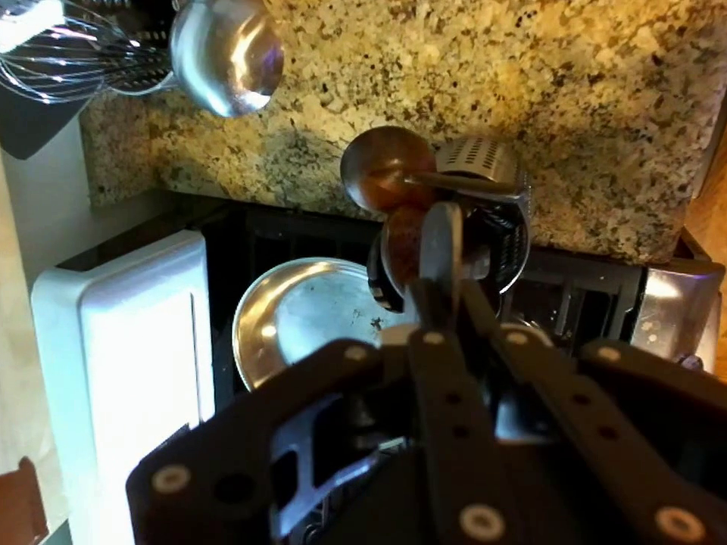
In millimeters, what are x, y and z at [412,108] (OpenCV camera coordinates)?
(54, -181, 615)

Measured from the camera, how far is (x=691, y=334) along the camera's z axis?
0.626m

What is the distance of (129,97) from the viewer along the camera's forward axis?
0.663 meters

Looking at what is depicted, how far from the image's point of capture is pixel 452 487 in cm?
7.6

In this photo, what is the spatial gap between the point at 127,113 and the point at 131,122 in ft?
0.037

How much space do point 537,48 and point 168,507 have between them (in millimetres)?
583

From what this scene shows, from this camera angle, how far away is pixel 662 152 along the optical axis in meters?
0.568

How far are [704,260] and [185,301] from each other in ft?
1.890

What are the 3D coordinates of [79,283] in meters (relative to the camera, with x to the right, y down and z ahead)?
(-0.245, 0.010, 0.473)

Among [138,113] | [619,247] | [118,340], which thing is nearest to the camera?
[118,340]

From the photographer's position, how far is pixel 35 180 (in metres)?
0.564

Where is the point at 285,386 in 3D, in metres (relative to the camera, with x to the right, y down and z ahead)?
(-0.015, 0.022, 0.109)

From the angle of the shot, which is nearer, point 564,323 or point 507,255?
point 507,255

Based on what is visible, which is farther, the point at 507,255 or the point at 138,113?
the point at 138,113

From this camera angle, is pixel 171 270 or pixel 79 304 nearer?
pixel 79 304

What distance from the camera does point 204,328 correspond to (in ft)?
2.078

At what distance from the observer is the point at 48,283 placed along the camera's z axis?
18.70 inches

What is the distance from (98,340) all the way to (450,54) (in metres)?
0.446

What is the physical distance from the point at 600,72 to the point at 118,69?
1.501 feet

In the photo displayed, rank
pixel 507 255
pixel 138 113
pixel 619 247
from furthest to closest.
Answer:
pixel 138 113 → pixel 619 247 → pixel 507 255

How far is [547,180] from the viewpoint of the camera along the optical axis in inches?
23.91

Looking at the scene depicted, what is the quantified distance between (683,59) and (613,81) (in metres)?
0.061

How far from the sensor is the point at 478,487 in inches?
3.00
